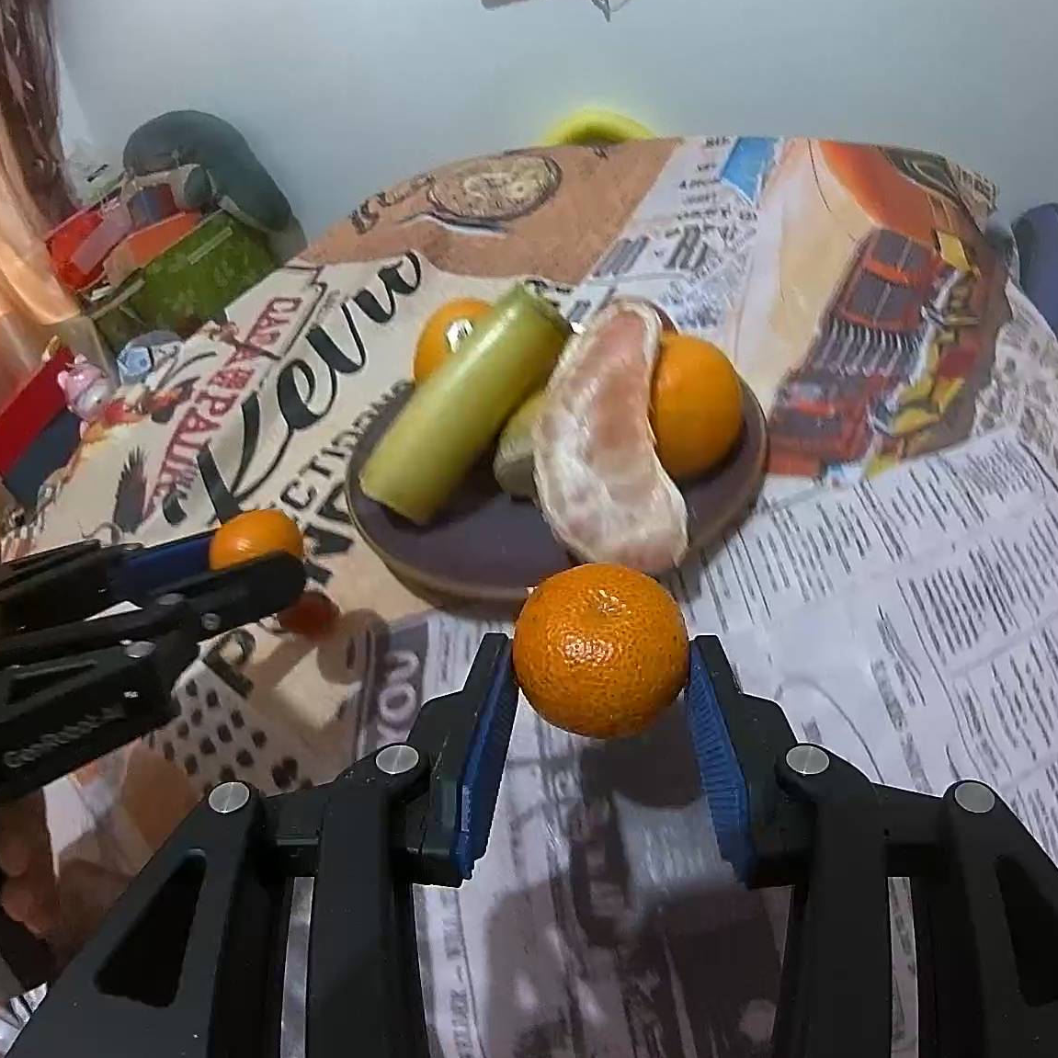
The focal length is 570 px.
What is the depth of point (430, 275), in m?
0.411
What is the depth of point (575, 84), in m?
0.976
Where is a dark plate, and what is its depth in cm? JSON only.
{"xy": [486, 547], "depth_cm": 22.5}
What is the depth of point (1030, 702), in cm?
14.7
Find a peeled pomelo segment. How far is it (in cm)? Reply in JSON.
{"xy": [604, 489], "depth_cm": 18.7}
